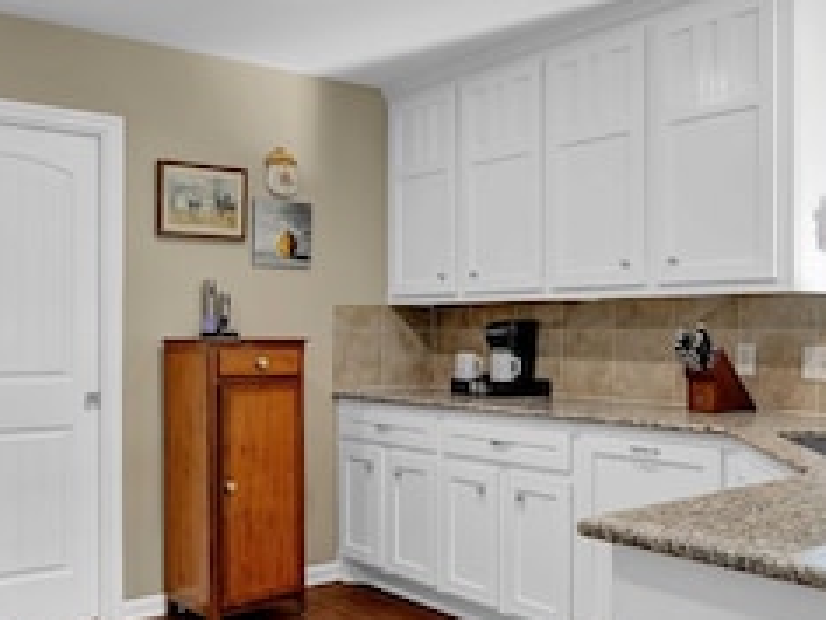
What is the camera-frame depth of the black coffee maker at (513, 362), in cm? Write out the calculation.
Edges: (517, 317), (516, 396)
True size parallel to the image plane ~ 35.6 cm
Size in the image = sqrt((517 - 516)**2 + (396 - 317)**2) = 79 px
Focal length ~ 1010 px
Distance = focal length * true size / size in the image = 1010 * 35.6 / 79 = 455.1 cm
